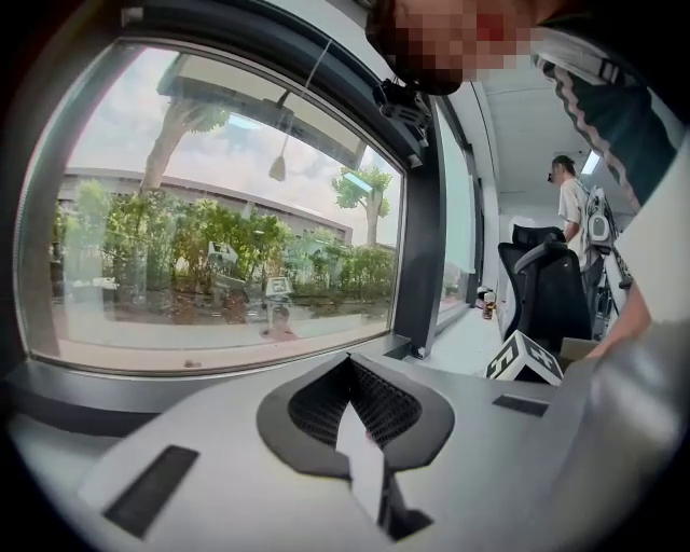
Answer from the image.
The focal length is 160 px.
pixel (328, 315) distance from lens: 0.358 meters
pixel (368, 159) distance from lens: 0.387 meters
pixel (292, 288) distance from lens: 0.297 meters
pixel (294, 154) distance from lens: 0.261 meters
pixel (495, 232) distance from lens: 1.955 meters
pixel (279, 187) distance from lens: 0.255 meters
